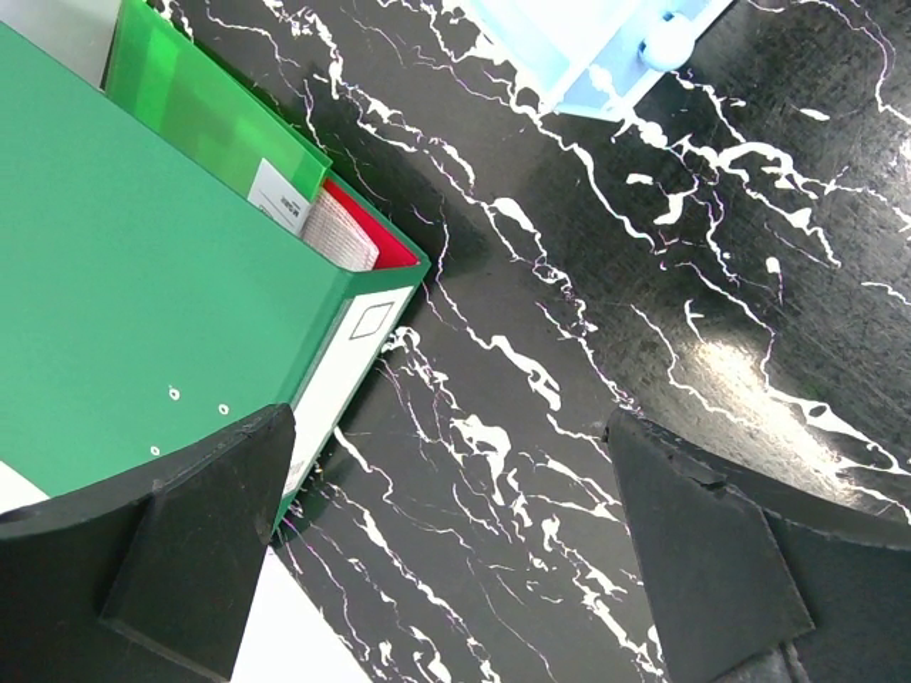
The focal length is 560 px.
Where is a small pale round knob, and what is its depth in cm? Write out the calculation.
Pixel: (669, 43)
Edges: (652, 26), (686, 60)
Span in pixels = sqrt((686 - 652)^2 + (60 - 26)^2) = 48 px
Real span: about 1.7 cm
Depth = focal length * real span / span in pixels = 560 * 1.7 / 48 = 19.8 cm
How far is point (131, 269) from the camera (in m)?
0.293
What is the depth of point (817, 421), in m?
0.237
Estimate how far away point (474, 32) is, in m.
0.275
